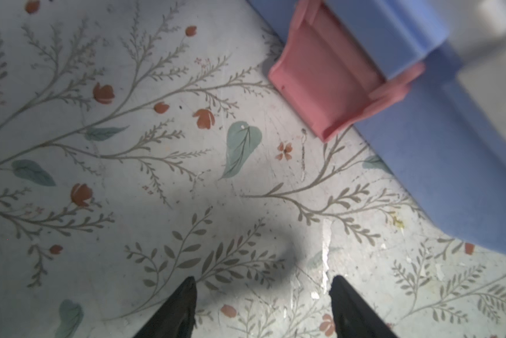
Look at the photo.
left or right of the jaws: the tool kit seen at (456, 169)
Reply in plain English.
That's right.
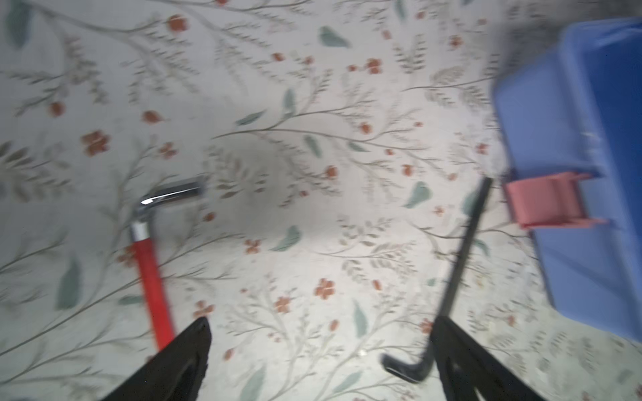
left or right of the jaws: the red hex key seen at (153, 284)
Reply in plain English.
That's left.
